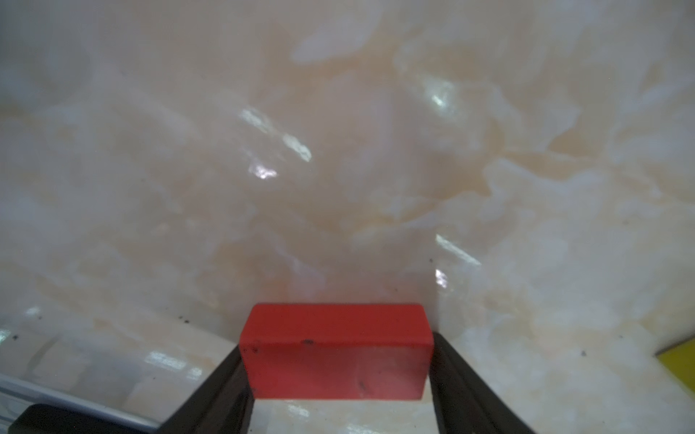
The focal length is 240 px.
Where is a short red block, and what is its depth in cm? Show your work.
Location: (317, 351)
Edges: (241, 351), (432, 352)
Size in the image = √((432 − 241)² + (352 − 351)²) = 191 px
True size ≈ 6.2 cm
Depth = focal length × true size ÷ size in the image = 240 × 6.2 ÷ 191 = 7.8 cm
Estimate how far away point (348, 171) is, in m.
0.07
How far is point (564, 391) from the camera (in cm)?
10.6
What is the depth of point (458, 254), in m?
0.08
